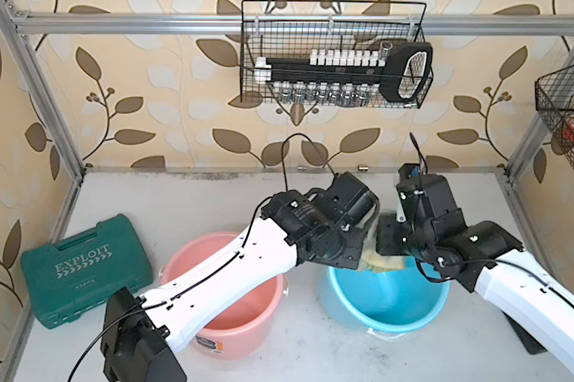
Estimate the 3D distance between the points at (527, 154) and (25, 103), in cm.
124.9
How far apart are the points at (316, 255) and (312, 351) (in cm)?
40.9
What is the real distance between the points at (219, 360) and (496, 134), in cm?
88.5
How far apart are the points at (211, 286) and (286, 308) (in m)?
0.512
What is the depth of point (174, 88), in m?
1.069
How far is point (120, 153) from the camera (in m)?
1.225
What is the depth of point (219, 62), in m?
1.016
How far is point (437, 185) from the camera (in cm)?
59.7
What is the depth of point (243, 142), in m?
1.194
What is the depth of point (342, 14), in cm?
93.0
